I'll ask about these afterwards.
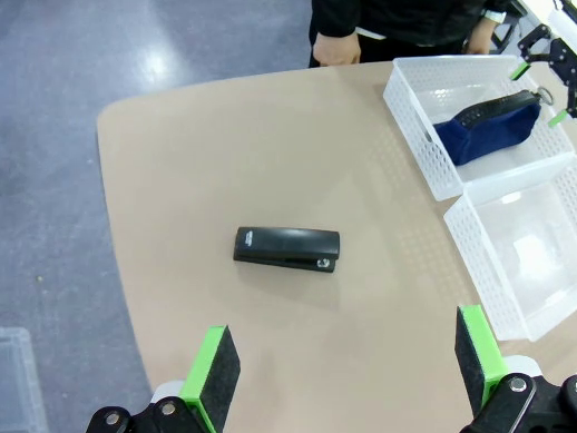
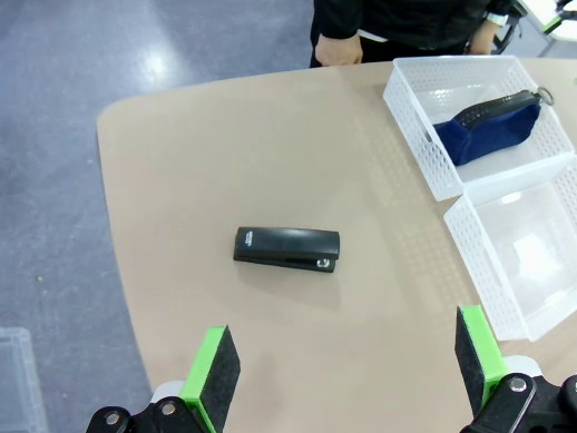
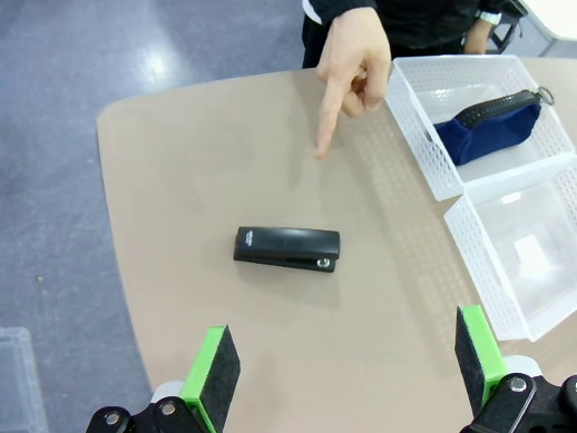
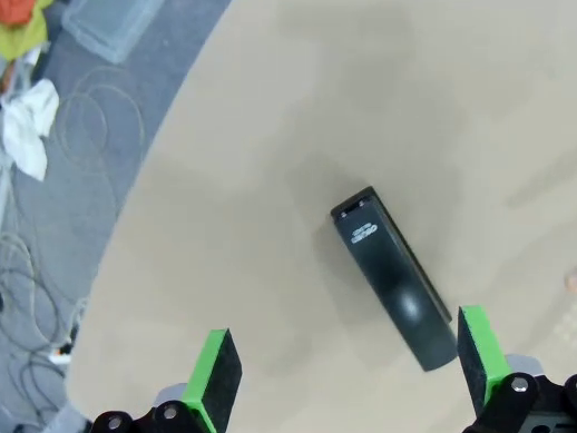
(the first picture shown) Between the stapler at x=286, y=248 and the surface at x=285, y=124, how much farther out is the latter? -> 12.1 centimeters
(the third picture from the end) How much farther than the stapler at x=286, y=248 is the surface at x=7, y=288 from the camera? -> 75.3 centimeters
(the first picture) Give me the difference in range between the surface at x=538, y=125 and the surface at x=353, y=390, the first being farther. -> 18.3 centimeters
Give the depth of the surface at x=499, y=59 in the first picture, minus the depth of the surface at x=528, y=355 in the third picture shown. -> 12.2 centimeters
